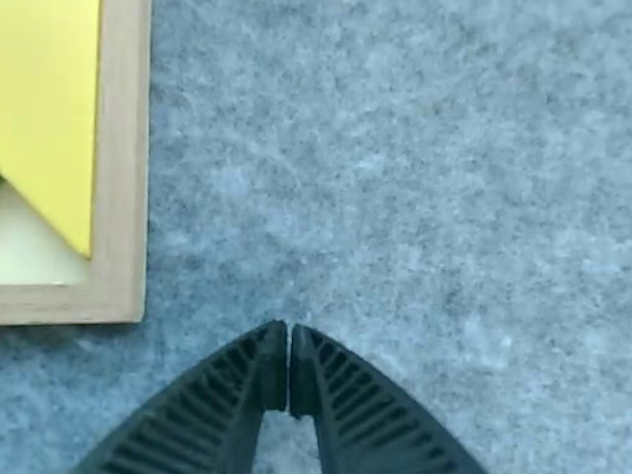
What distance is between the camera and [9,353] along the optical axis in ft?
0.451

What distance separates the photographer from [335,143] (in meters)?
0.143

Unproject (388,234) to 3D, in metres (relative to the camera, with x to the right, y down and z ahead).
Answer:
(0.018, -0.001, 0.140)

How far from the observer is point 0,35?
139 millimetres

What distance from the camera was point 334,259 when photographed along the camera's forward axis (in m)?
0.139

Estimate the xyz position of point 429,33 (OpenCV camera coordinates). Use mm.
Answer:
(30, -54, 147)

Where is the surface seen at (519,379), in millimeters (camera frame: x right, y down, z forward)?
(49, 35, 134)

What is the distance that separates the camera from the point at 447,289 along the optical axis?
138 millimetres

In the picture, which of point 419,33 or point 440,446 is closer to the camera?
point 440,446

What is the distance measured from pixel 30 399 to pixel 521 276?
0.124 meters

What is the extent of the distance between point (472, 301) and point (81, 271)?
9.6cm

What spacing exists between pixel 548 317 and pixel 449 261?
0.028 meters

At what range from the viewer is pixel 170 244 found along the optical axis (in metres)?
0.141

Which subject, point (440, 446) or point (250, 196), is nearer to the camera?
point (440, 446)

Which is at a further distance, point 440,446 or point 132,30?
point 132,30

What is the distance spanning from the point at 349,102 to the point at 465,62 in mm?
32

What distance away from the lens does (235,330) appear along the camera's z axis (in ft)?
0.450

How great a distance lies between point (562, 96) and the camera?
0.144 meters

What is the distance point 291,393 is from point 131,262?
49 millimetres

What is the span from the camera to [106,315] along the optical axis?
12.9 centimetres

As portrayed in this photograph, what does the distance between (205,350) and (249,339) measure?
0.023 meters
